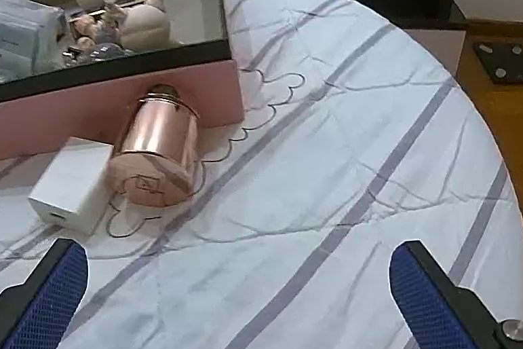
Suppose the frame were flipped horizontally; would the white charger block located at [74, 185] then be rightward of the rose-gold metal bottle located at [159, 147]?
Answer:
yes
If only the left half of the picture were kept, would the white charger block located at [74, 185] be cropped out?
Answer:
no
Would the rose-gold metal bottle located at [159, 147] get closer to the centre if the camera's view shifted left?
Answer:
yes
